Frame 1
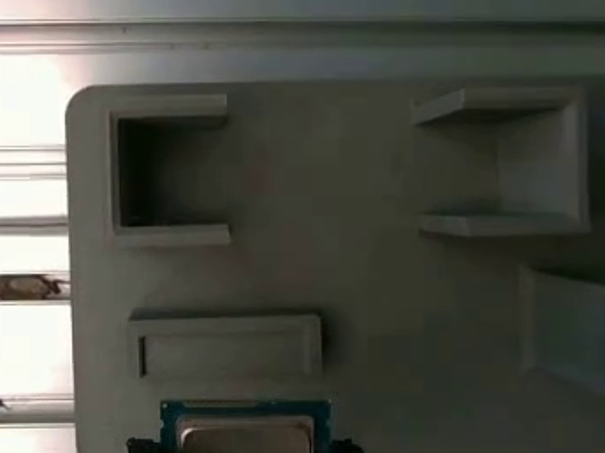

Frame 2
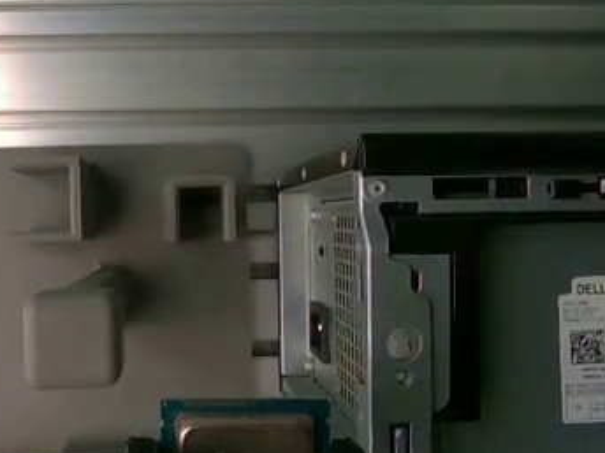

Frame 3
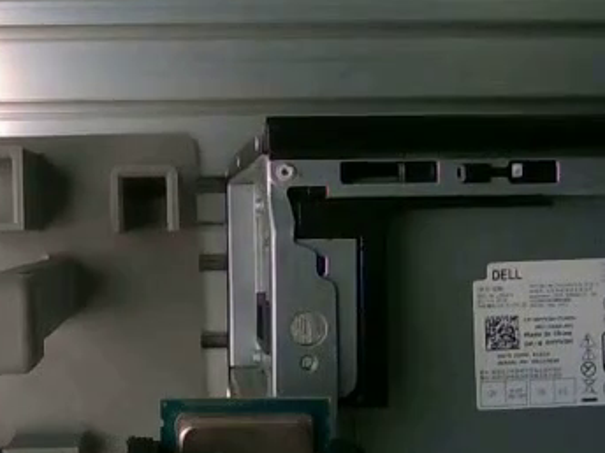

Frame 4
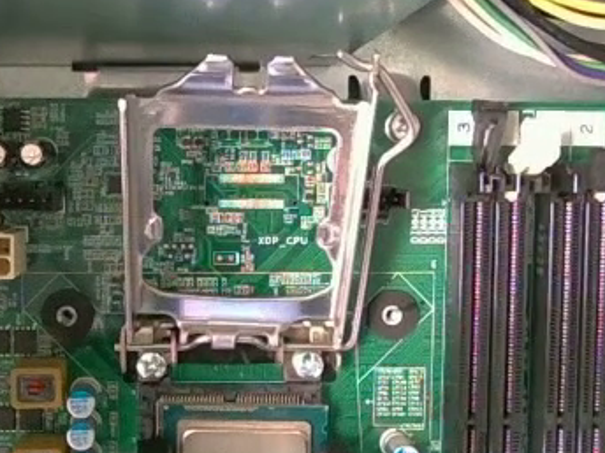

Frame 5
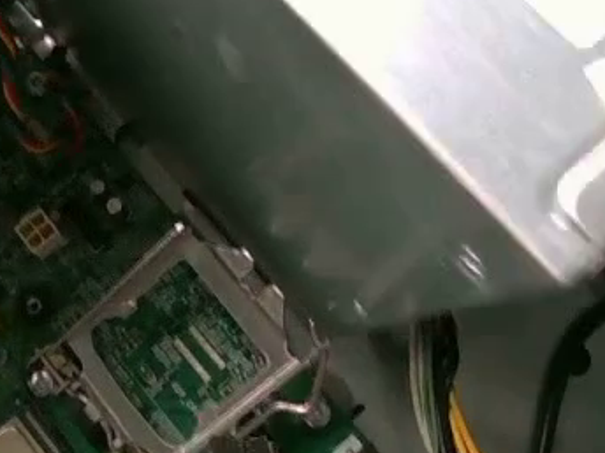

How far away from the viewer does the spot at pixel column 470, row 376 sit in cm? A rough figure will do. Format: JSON {"answer_cm": 22}
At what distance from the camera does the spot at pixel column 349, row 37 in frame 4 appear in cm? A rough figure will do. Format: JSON {"answer_cm": 13}
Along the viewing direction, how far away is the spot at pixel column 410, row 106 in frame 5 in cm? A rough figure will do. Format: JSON {"answer_cm": 7}
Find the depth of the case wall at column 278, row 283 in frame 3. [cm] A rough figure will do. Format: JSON {"answer_cm": 19}
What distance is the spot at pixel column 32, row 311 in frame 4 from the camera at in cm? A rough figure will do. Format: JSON {"answer_cm": 15}
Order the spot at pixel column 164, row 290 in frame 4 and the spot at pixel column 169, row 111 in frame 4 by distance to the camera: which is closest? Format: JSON {"answer": "spot at pixel column 169, row 111 in frame 4"}
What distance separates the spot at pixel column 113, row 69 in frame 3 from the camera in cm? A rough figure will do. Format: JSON {"answer_cm": 35}
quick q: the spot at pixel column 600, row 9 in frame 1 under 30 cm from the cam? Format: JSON {"answer": true}
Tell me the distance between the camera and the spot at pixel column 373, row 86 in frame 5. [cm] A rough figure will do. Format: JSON {"answer_cm": 7}
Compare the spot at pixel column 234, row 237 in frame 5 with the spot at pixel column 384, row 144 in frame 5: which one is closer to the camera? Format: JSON {"answer": "spot at pixel column 384, row 144 in frame 5"}
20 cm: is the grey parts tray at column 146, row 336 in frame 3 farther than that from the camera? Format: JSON {"answer": true}
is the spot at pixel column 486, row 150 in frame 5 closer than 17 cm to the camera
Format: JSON {"answer": true}
